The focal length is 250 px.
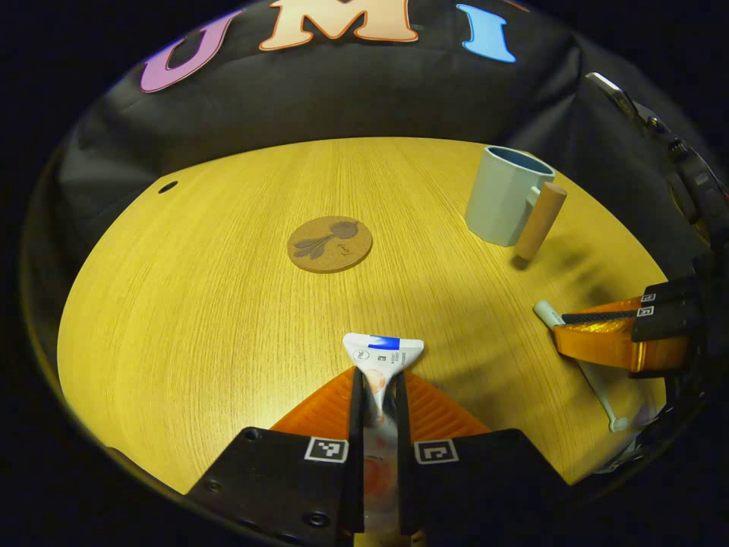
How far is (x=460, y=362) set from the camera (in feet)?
0.47

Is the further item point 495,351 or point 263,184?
point 263,184

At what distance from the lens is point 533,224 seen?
152 millimetres

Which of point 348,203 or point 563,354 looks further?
point 348,203

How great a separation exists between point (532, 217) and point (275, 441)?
21.9cm

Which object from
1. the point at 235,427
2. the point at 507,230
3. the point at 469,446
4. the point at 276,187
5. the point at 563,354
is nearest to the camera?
the point at 469,446

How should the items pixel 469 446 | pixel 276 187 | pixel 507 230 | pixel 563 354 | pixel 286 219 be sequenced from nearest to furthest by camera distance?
pixel 469 446, pixel 563 354, pixel 507 230, pixel 286 219, pixel 276 187

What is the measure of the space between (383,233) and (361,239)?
0.03 metres

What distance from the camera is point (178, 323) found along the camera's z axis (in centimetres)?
16.5

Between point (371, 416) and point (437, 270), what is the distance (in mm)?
145

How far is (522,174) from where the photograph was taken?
149mm

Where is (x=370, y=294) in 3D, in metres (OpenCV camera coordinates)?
(0.004, 0.018, 0.185)

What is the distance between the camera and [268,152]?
0.45 m

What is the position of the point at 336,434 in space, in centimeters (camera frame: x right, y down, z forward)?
(-1.2, 7.2, 7.6)

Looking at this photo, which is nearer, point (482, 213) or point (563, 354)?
point (563, 354)

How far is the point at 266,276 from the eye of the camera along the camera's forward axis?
201 millimetres

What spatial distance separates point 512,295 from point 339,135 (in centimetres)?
53.1

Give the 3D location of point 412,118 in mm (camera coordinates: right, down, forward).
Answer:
(107, -423, 466)

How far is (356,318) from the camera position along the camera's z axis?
17.1 centimetres

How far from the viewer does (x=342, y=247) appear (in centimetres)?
21.6

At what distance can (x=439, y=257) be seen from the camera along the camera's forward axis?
0.22m

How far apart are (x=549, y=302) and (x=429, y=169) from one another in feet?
0.97

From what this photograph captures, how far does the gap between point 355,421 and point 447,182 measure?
35.1 centimetres
